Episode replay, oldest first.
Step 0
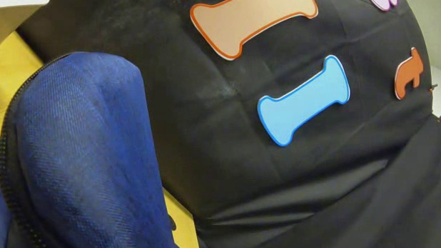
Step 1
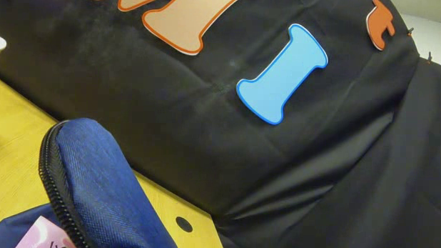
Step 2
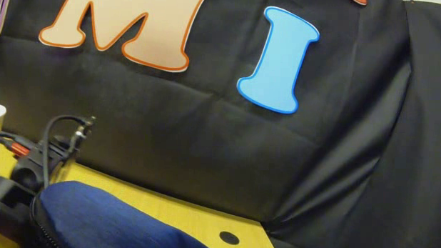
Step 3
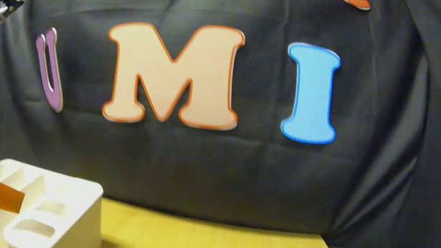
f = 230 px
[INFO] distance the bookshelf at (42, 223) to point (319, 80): 70.8 centimetres
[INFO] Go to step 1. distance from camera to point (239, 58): 49.2 centimetres
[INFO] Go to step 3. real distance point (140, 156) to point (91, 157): 16.5 centimetres
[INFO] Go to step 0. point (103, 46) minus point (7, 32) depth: 24.7 centimetres
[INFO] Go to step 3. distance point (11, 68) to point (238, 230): 94.1 centimetres
